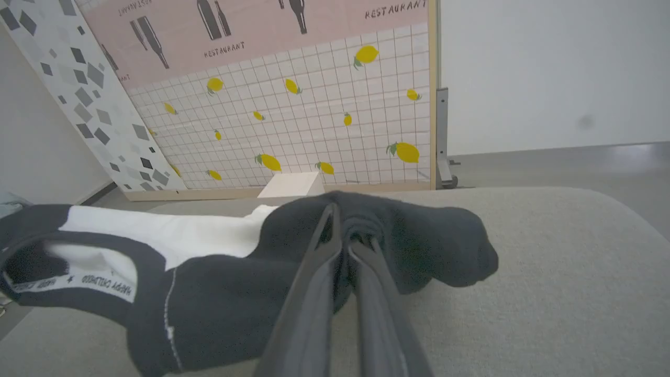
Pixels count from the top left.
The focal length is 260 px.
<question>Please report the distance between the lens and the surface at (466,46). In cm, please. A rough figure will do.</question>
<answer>88</answer>
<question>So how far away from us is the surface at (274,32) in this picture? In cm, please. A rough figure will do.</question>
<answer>83</answer>
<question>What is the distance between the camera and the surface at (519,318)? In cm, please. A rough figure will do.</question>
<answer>28</answer>
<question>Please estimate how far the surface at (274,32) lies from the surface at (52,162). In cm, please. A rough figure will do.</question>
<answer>171</answer>
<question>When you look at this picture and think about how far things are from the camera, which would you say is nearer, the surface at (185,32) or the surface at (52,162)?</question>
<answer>surface at (185,32)</answer>
